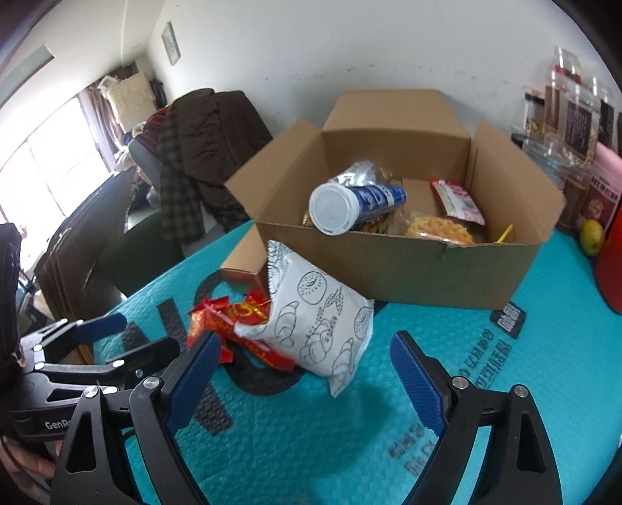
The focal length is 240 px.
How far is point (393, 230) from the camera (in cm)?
24.3
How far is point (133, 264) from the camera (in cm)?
77.6
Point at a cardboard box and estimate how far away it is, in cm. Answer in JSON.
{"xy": [411, 132], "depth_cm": 27.8}
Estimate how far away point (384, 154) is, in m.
0.32
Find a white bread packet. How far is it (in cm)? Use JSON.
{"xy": [320, 323], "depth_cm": 14.9}
